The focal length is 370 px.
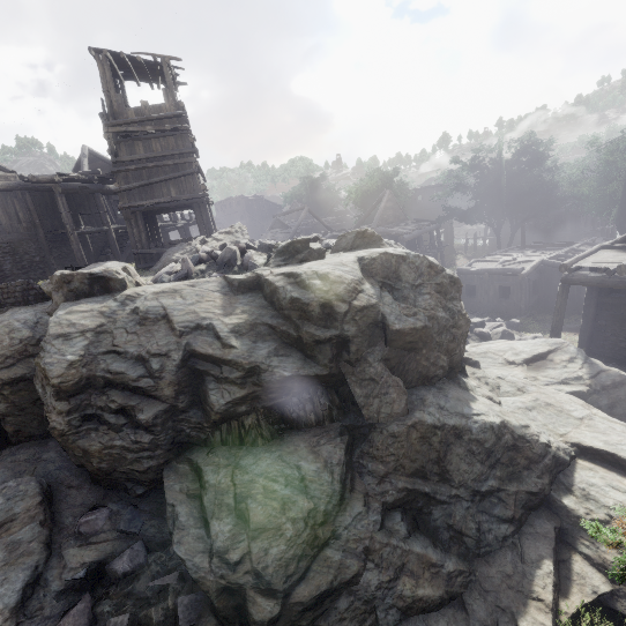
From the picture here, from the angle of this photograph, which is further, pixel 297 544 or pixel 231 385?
pixel 231 385

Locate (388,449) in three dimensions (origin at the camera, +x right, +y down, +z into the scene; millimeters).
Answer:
(1617, 2949, 7779)

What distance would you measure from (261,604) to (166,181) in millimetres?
16409

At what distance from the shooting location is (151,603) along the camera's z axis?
6.64m

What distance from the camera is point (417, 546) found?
6.91m

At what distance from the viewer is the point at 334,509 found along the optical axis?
682 cm

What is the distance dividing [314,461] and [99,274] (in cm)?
731

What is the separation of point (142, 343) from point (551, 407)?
1114 centimetres

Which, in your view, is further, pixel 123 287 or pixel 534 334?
pixel 534 334

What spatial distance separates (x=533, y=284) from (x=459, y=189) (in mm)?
18941

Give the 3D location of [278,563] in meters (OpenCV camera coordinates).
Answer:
(-0.57, 4.15, 5.90)

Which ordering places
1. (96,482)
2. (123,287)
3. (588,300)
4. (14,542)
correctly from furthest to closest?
1. (588,300)
2. (123,287)
3. (96,482)
4. (14,542)

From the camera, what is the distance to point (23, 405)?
924cm

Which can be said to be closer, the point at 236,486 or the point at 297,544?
the point at 297,544

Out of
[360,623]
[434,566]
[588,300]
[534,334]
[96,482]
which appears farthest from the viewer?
[534,334]

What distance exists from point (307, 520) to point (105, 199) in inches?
976

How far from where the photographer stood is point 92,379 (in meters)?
8.00

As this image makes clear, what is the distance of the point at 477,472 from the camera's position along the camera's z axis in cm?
782

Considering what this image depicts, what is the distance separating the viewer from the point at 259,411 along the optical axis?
7978 mm

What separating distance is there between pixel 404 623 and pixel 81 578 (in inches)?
247

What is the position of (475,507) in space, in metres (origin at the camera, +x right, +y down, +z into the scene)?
(3.42, 4.13, 7.61)

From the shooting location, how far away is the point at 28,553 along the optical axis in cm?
714

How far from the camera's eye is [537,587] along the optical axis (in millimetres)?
6310
